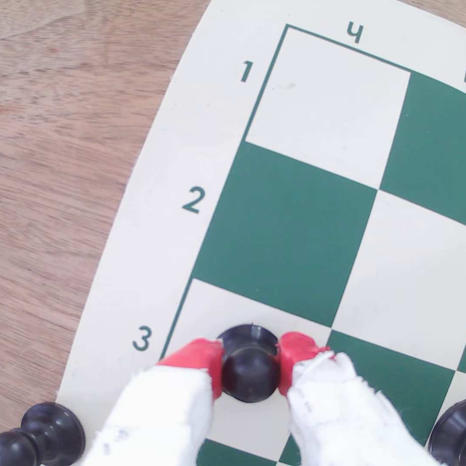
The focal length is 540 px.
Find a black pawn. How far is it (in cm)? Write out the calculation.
Location: (251, 364)
Edges: (223, 365), (277, 361)
Apparent span = sqrt((277 - 223)**2 + (365 - 361)**2) = 54 px
True span ~ 1.1 cm
Distance = focal length * true span / apparent span = 540 * 1.1 / 54 = 11.0 cm
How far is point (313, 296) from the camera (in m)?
0.13
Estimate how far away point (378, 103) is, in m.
0.14
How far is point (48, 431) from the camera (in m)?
0.12
